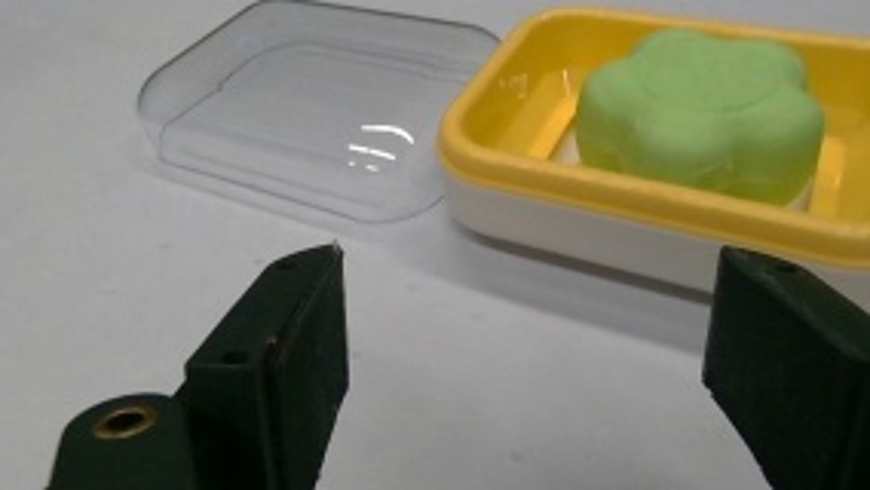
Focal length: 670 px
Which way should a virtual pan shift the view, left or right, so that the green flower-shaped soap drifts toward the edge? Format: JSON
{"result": "left"}
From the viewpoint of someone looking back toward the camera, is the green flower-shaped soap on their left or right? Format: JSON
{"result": "left"}
